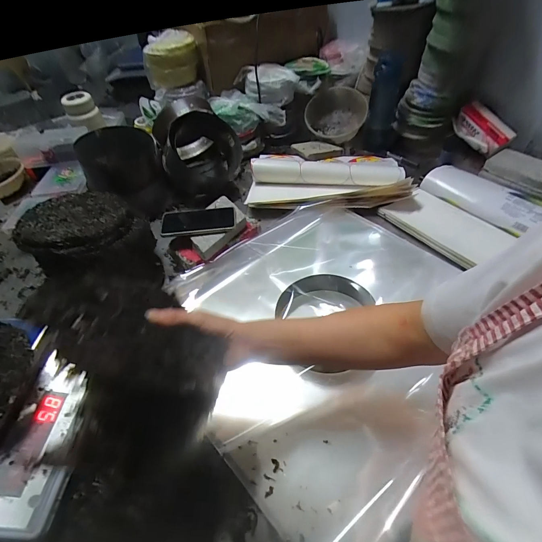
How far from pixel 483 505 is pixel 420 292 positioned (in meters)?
0.500

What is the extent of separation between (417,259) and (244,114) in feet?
2.230

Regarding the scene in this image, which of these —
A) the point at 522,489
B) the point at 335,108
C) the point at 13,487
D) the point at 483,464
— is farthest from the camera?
the point at 335,108

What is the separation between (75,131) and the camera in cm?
100.4

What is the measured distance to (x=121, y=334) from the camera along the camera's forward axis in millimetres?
290

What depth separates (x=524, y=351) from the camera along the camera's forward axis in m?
0.231

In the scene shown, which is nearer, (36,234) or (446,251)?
(36,234)

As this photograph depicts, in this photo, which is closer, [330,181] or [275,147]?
[330,181]

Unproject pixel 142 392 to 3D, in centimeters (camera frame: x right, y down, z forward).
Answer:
(-9.7, 9.2, 24.1)

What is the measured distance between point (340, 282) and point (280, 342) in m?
0.278

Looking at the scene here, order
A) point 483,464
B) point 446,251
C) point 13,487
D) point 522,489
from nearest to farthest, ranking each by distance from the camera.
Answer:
point 522,489, point 483,464, point 13,487, point 446,251

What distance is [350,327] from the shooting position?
40.9 centimetres

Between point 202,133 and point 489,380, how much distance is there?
95.7 cm

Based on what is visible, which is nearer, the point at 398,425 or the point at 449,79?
the point at 398,425

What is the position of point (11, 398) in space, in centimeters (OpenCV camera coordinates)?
(-35.0, 17.3, 43.2)

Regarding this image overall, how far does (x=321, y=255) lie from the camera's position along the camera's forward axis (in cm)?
75.9

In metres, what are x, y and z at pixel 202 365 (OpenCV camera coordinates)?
(-0.065, 0.089, 0.302)

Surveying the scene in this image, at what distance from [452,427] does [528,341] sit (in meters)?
0.094

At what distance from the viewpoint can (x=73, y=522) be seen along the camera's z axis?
422mm

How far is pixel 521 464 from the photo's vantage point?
206 millimetres

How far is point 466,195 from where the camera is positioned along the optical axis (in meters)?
0.802

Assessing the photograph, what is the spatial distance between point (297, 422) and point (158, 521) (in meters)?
0.225

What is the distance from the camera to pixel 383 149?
1010 mm
